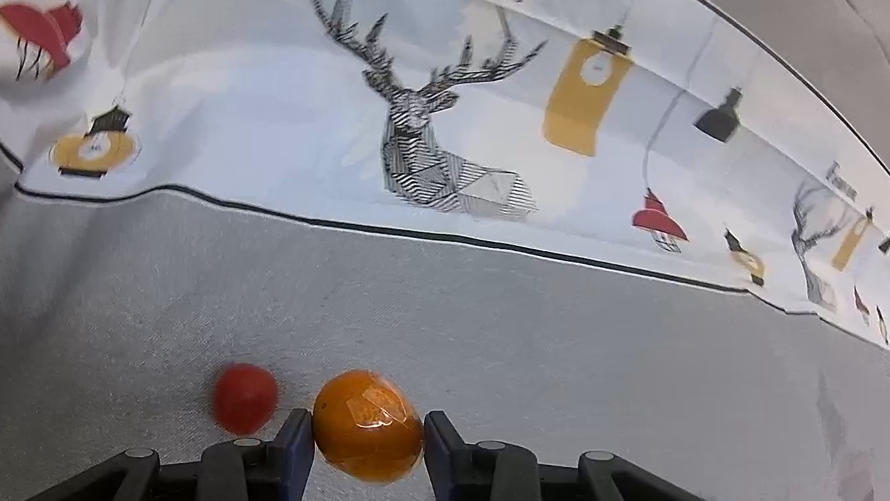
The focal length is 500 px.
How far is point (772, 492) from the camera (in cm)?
31.8
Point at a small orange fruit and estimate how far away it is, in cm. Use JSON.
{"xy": [369, 424], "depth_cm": 14.1}
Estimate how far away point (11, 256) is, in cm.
23.4
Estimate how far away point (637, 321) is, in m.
0.351
